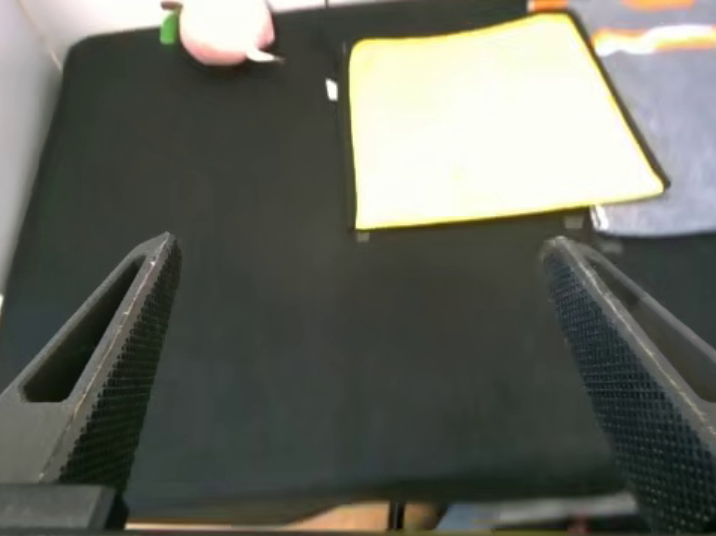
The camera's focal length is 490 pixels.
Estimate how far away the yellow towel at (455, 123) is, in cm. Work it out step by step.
True size ~ 28.0 cm
Edge pixels: (352, 137), (615, 103)
Size in the image = sqrt((615 - 352)**2 + (137 - 103)**2) = 265 px
Distance from the camera = focal length * true size / size in the image = 490 * 28.0 / 265 = 51.8 cm
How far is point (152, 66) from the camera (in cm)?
62.8
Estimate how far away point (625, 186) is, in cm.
45.7
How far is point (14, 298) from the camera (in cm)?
46.9
